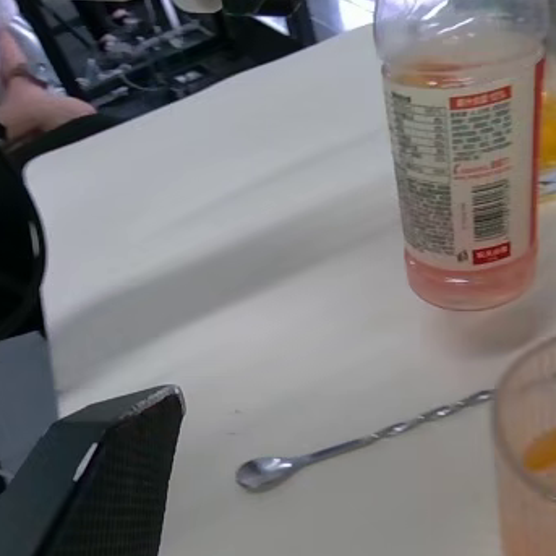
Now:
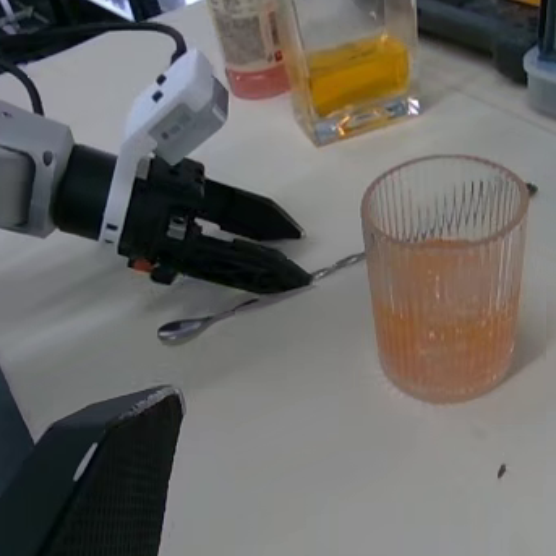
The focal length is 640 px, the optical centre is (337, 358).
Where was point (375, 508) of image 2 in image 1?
out of view
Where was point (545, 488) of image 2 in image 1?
out of view
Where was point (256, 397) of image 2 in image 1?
out of view
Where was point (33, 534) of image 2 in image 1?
on the gripper
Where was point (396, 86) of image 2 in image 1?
[555, 157]
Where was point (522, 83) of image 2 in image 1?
out of view
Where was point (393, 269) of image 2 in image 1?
[529, 499]
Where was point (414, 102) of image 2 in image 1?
out of view
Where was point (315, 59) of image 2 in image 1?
hidden
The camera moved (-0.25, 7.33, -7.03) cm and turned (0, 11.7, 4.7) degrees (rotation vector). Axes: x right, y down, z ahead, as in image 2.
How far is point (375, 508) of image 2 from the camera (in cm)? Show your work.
In image 1: out of view, so can't triangulate
Depth ≈ 27.0 cm
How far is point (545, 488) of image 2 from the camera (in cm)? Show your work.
In image 1: out of view, so can't triangulate
Depth ≈ 26.8 cm
